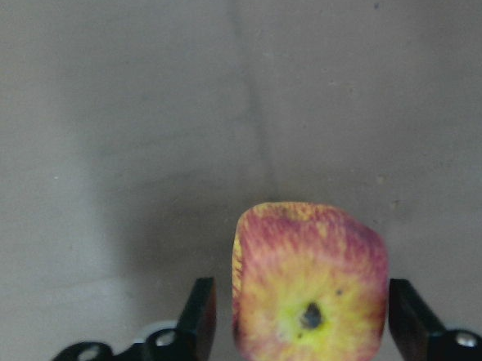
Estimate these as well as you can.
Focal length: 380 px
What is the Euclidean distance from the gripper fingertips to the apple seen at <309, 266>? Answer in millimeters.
30
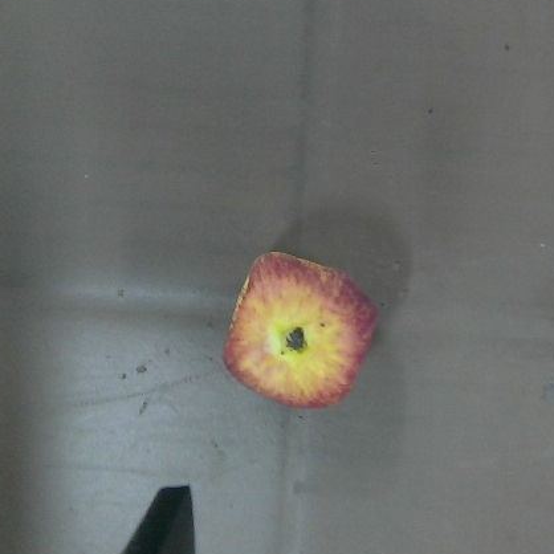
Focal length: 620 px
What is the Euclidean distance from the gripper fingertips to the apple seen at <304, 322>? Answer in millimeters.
99
